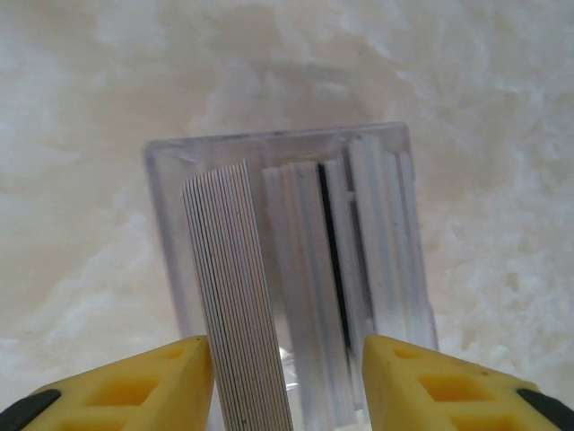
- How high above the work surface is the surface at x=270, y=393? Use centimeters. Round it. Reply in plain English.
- Its height is 8 centimetres.
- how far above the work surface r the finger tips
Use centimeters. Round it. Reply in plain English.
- I'd estimate 8 centimetres.
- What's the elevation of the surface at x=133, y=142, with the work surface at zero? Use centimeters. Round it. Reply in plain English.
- Its height is 0 centimetres.
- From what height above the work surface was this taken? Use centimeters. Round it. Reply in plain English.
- It's 17 centimetres up.
